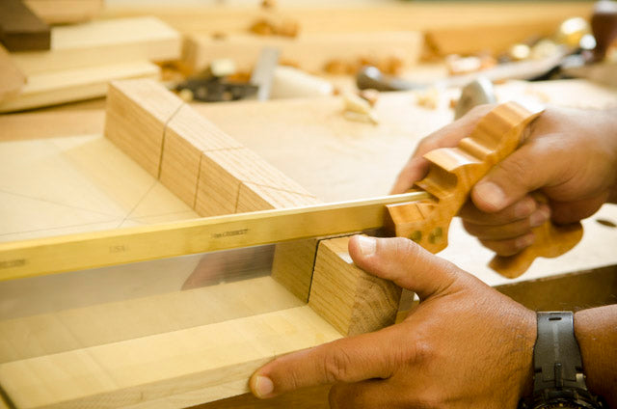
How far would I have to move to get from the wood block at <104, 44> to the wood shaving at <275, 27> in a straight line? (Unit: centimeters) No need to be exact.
Roughly 37 centimeters
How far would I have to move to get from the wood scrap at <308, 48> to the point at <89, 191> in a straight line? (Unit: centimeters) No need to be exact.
Roughly 65 centimeters
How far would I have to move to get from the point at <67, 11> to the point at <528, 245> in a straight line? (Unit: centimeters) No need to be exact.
Roughly 65 centimeters
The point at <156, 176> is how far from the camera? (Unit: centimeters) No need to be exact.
Roughly 107 centimeters
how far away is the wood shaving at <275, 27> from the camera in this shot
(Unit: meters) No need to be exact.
Roughly 1.60 meters
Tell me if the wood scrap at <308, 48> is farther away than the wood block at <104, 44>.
Yes
